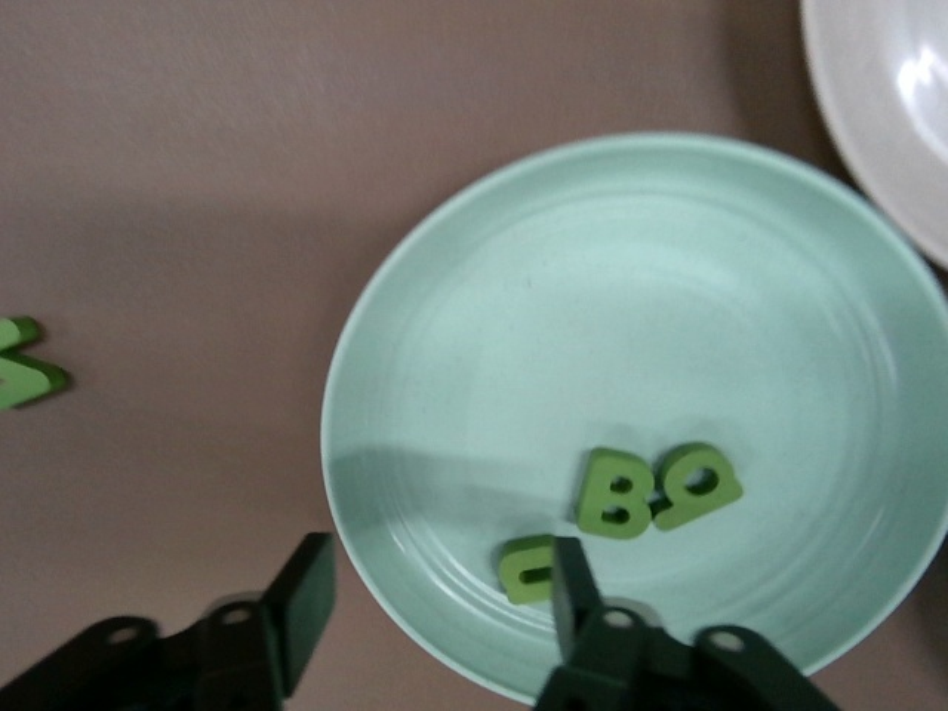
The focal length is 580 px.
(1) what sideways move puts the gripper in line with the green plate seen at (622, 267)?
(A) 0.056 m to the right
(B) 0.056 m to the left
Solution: A
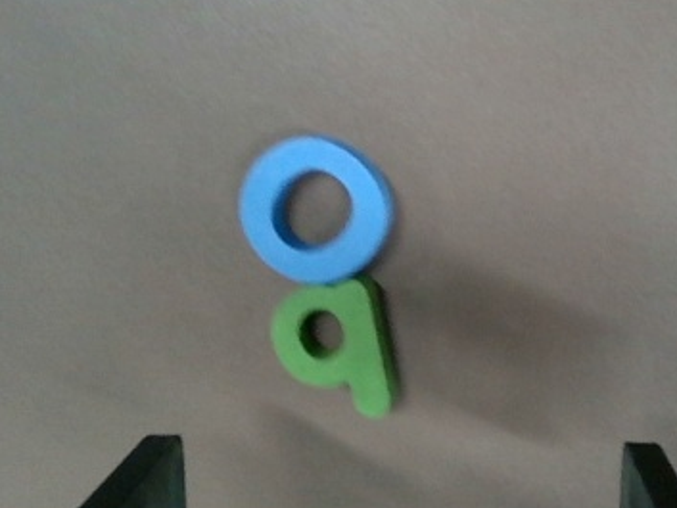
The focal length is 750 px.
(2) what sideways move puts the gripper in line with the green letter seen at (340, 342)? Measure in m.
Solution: 0.016 m to the left
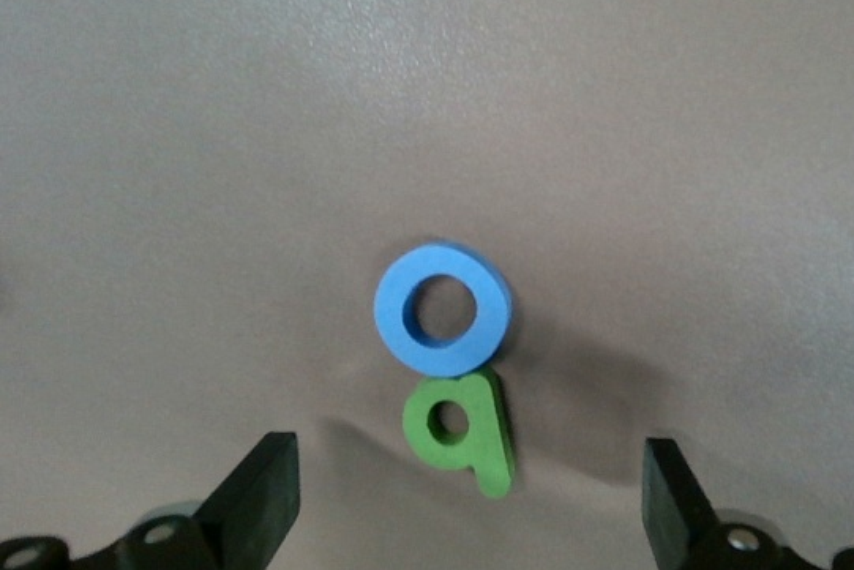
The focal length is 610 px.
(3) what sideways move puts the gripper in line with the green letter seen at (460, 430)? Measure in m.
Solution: 0.003 m to the left
